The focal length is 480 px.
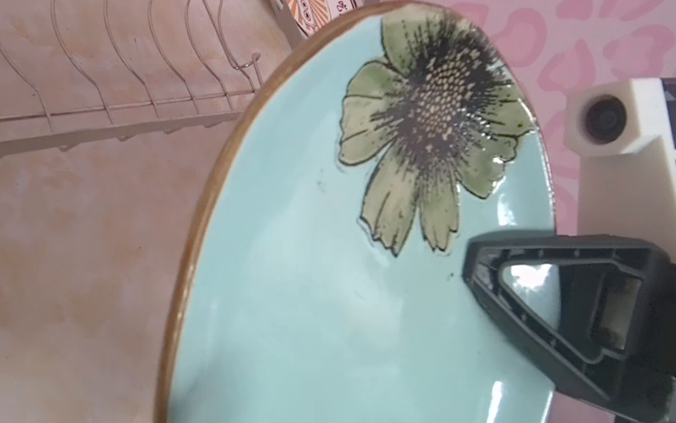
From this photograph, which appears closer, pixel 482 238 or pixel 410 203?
pixel 410 203

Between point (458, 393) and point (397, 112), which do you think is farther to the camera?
point (458, 393)

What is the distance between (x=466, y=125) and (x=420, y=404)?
0.098 meters

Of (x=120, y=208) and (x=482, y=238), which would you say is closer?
(x=482, y=238)

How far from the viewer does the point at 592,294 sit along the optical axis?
0.758ft

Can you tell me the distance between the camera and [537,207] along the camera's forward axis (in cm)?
22.5

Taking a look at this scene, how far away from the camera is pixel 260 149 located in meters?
0.109

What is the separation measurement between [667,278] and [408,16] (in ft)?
0.543

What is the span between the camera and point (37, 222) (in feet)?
0.739

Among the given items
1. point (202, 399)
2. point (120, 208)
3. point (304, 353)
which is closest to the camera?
point (202, 399)

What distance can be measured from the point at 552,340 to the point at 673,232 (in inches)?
2.99

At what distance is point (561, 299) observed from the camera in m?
0.238

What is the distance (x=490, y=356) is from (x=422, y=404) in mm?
46

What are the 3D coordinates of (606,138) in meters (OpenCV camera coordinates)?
(0.121, -0.032, 0.256)

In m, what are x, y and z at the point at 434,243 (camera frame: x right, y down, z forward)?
(0.034, 0.011, 0.189)

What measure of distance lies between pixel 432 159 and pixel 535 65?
591mm

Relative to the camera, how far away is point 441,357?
19.6 centimetres

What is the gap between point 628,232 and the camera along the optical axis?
0.846 feet

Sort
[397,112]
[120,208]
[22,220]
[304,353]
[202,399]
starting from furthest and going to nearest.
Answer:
[120,208] > [22,220] > [397,112] > [304,353] > [202,399]

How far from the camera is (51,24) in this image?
271 millimetres

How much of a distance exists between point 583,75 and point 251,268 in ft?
2.195

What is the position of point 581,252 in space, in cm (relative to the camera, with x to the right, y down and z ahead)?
(9.7, 1.6, 22.5)

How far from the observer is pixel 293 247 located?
0.433 ft
